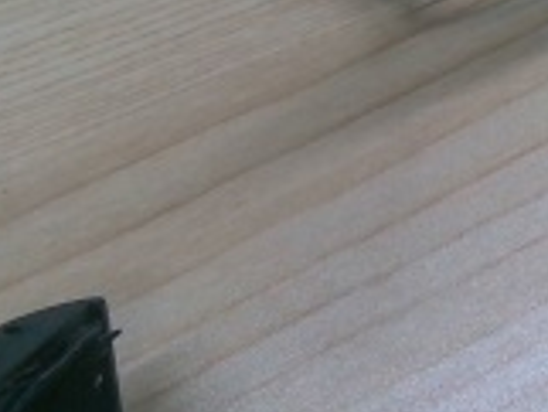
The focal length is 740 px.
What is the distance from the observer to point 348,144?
12.0 cm

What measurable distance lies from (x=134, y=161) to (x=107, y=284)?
0.02m

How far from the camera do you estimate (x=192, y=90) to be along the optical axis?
0.431 feet

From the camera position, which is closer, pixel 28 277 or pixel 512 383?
pixel 512 383

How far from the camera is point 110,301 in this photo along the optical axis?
0.369 ft

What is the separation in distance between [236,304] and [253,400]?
1.5cm

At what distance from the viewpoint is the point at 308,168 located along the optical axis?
11.9 centimetres

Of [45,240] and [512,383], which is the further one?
[45,240]

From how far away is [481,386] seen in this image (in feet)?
0.31

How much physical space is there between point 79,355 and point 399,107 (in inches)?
2.68

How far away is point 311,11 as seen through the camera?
0.449 feet

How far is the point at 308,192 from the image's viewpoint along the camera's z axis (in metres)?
0.12

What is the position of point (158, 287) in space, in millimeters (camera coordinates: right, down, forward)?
(-16, 12, 112)

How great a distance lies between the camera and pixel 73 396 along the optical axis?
0.252 feet

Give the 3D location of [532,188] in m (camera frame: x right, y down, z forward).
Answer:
(0.040, -0.003, 0.111)

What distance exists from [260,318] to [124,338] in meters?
0.02

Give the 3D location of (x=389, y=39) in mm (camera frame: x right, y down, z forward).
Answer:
(21, -29, 131)

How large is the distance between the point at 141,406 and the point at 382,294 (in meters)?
0.04

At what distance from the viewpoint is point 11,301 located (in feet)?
0.38

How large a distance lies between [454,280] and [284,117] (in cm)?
4.0
